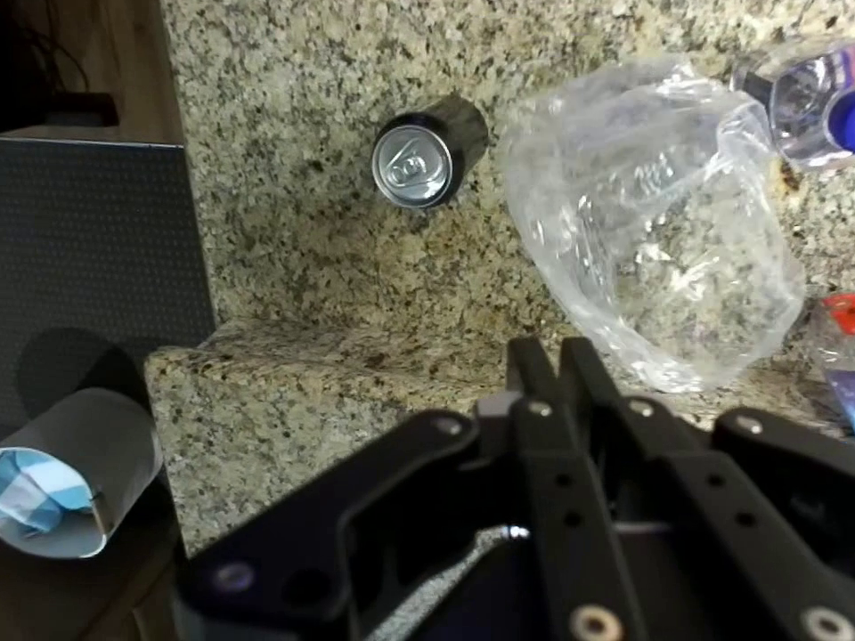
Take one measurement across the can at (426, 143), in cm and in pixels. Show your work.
Physical size ≈ 5.9 cm
Edges: (414, 112), (449, 198)
Size in pixels = sqrt((449 - 414)^2 + (198 - 112)^2) = 93 px
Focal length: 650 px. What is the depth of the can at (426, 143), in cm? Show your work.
Distance from the camera = focal length * physical size / size in pixels = 650 * 5.9 / 93 = 41.2 cm
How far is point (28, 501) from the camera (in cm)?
178.6
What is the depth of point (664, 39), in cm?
47.0
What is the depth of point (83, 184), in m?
1.539
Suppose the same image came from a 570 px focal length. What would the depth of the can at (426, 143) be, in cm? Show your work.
Distance from the camera = focal length * physical size / size in pixels = 570 * 5.9 / 93 = 36.2 cm
